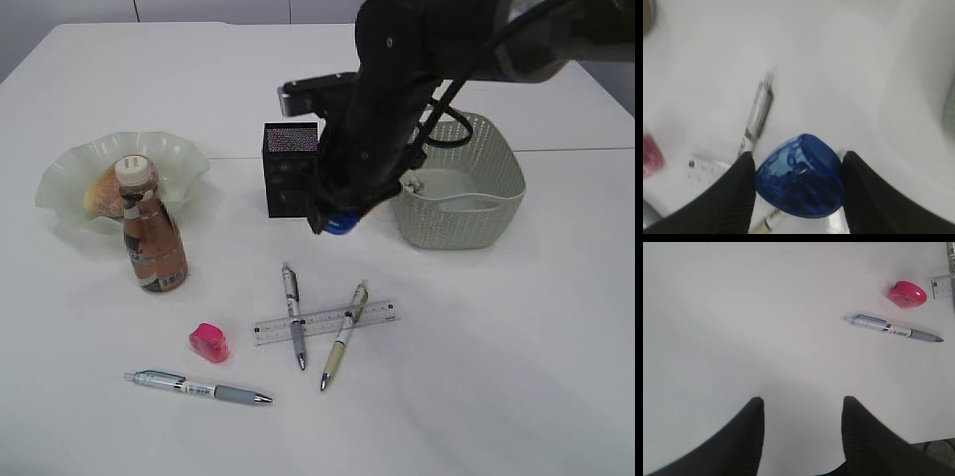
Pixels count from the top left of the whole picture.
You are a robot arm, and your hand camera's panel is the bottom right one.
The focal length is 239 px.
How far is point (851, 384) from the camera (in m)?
0.321
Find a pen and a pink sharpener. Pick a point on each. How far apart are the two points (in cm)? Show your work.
Pen: pixel (893, 329), depth ~ 31.8 cm
Pink sharpener: pixel (908, 294), depth ~ 29.6 cm
Difference across the image ~ 4.2 cm
Depth difference = 31.8 - 29.6 = 2.2 cm
Straight-line distance = sqrt(difference across the image**2 + depth difference**2) = sqrt(4.2**2 + 2.2**2) = 4.7 cm
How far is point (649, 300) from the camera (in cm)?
26.6
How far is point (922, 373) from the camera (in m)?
0.342
